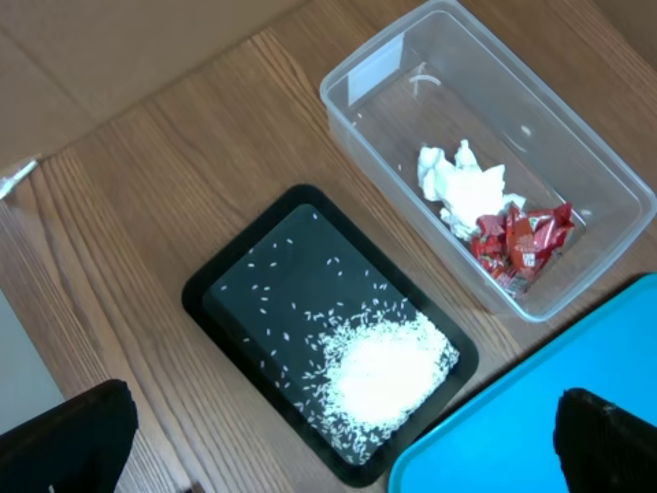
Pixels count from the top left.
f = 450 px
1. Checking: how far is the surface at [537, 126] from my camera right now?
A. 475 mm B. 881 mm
A. 475 mm
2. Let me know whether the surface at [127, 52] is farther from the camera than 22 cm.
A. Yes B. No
A. Yes
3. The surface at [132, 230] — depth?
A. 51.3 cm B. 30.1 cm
A. 51.3 cm
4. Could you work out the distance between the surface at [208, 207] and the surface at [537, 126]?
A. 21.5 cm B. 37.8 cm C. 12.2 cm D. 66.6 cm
B. 37.8 cm
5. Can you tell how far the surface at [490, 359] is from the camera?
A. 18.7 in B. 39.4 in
A. 18.7 in
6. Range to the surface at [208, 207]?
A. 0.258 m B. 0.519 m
B. 0.519 m
